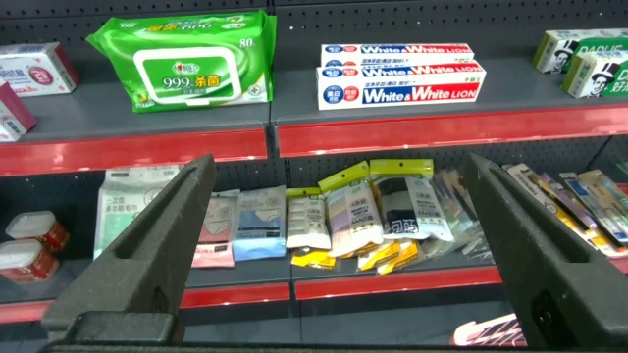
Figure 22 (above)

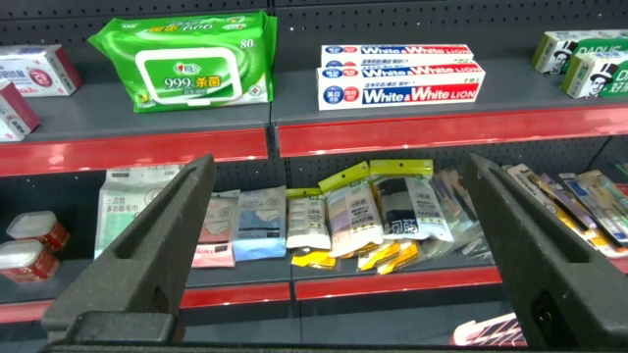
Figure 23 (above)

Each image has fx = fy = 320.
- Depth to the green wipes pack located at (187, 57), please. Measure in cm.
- ~36.4 cm
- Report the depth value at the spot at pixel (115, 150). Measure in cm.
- ~39.4 cm
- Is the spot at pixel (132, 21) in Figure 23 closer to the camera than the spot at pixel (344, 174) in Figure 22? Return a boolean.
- True
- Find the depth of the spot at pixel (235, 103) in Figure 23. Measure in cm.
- ~42.2 cm
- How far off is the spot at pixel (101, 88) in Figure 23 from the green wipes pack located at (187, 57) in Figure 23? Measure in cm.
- ~20.2 cm
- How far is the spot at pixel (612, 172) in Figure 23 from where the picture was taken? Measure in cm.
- ~89.9 cm
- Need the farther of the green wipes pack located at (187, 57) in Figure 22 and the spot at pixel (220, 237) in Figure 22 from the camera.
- The spot at pixel (220, 237) in Figure 22
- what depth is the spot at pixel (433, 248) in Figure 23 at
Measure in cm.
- ~64.7 cm
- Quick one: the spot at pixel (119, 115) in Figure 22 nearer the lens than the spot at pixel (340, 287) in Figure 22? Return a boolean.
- True
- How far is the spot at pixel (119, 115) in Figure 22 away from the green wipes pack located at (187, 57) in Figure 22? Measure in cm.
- ~13.0 cm
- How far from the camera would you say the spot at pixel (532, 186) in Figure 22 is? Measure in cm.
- ~79.9 cm
